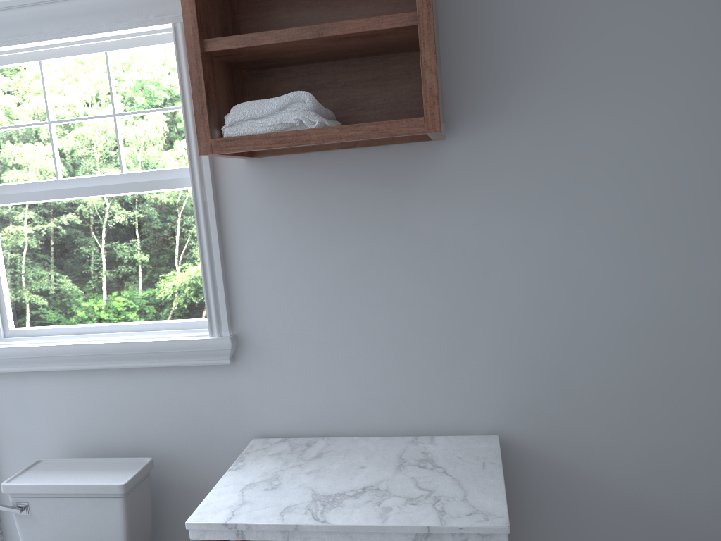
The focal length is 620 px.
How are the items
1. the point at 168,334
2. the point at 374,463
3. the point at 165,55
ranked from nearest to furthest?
the point at 374,463
the point at 168,334
the point at 165,55

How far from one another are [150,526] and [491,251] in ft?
4.88

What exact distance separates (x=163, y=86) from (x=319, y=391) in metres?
13.6

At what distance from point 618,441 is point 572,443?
0.14m

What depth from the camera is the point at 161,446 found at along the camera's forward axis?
2.23m

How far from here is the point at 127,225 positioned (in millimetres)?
13653

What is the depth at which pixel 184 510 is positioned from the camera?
88.7 inches

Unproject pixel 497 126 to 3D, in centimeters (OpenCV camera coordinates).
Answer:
(41, -43, 188)

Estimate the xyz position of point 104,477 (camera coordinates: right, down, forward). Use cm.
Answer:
(-84, 68, 204)

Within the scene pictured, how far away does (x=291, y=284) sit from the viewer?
206 centimetres

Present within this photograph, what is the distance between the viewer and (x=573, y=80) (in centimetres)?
182

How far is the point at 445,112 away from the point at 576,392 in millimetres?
959

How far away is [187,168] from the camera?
213 centimetres

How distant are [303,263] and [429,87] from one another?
0.75 meters

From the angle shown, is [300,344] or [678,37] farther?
[300,344]

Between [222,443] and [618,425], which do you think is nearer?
[618,425]

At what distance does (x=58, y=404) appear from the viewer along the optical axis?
89.6 inches

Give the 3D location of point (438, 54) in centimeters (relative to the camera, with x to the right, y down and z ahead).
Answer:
(21, -59, 170)

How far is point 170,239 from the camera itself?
13.8 m

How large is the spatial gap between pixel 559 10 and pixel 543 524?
5.23ft

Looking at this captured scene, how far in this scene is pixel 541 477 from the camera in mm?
2017

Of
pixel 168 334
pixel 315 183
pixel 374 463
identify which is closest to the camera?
pixel 374 463

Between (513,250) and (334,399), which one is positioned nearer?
(513,250)
